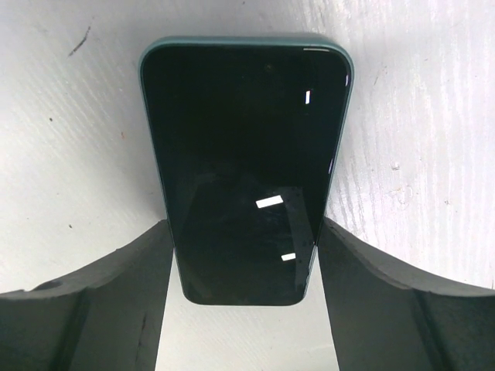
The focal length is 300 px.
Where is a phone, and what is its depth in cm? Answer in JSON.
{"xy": [246, 112], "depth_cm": 10.6}
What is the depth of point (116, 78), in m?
0.111
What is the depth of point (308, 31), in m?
0.100
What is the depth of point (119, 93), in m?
0.114
